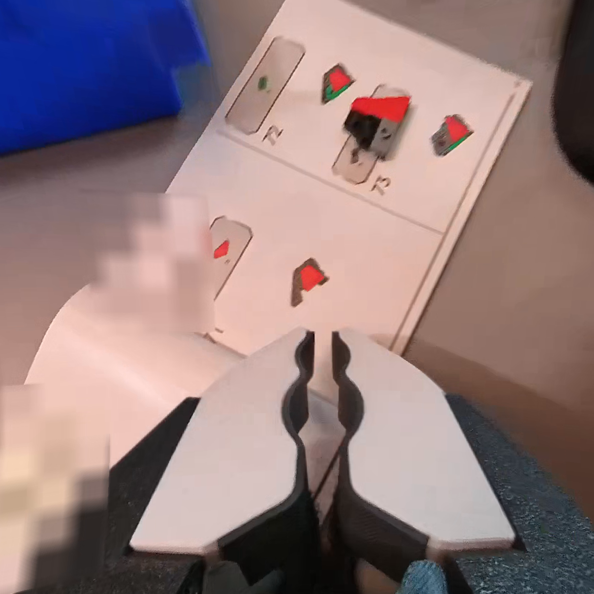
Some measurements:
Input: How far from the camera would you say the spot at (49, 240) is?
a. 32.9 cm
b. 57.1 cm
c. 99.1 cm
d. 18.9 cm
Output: d
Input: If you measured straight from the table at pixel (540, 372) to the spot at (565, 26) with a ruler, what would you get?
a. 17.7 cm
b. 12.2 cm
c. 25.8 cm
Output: a
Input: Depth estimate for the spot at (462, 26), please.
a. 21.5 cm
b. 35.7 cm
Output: a
